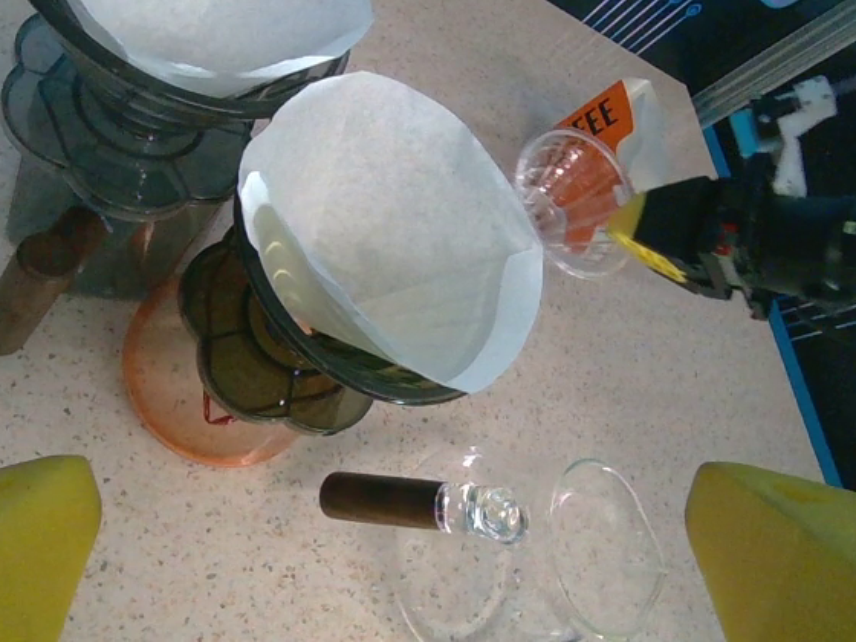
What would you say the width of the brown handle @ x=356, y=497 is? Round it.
2 centimeters.
